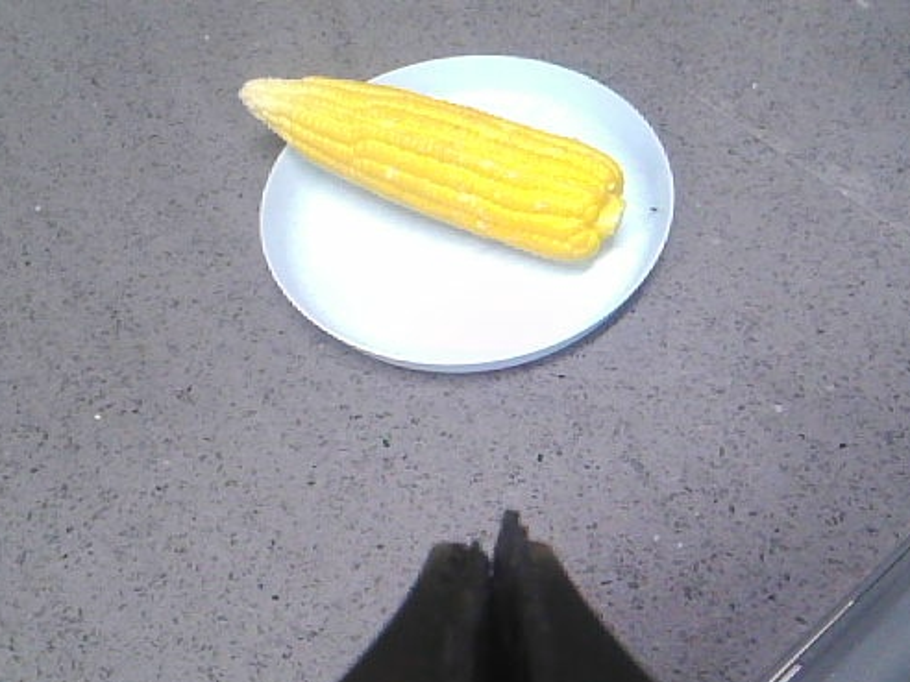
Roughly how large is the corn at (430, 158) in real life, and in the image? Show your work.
Actual size ≈ 18.0 cm
Edges: (245, 102), (620, 216)
Size in the image = √((620 - 245)² + (216 - 102)²) = 392 px
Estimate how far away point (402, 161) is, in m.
0.38
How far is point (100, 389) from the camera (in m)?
0.39
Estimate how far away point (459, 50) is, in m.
0.48
